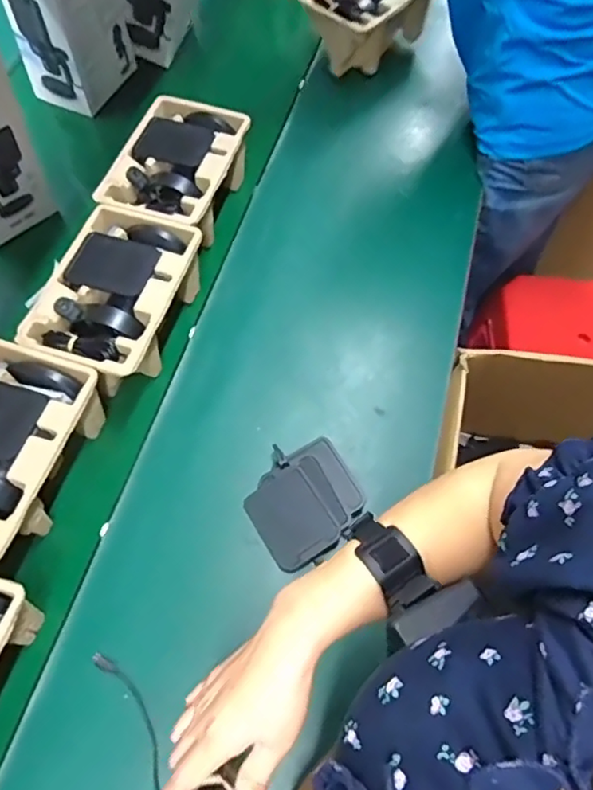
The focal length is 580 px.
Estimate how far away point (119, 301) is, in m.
0.69
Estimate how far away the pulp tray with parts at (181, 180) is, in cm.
84.2
